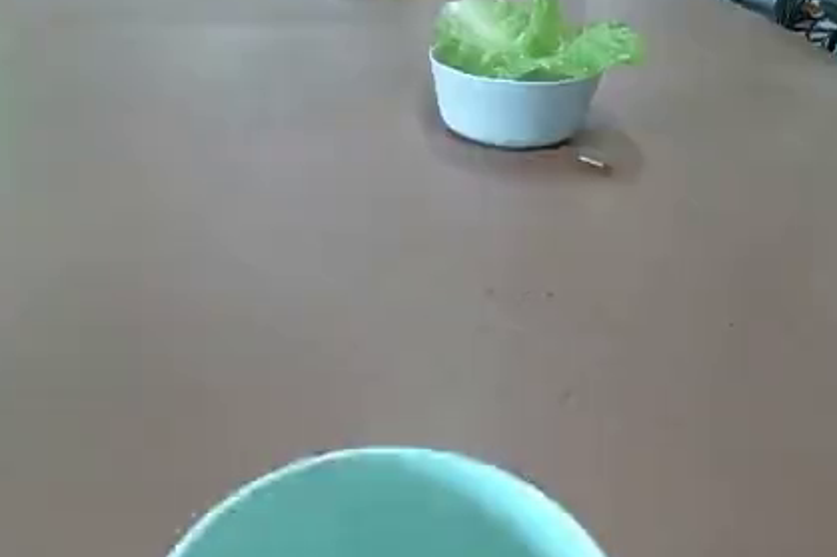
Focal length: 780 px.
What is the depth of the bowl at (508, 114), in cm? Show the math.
Real span: about 9.8 cm
Edges: (436, 96), (583, 115)
Span in pixels = sqrt((583 - 436)^2 + (115 - 96)^2) = 148 px
Depth = focal length * real span / span in pixels = 780 * 9.8 / 148 = 51.6 cm
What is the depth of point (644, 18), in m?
0.863
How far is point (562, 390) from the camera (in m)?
0.304
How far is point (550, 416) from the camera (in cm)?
29.0
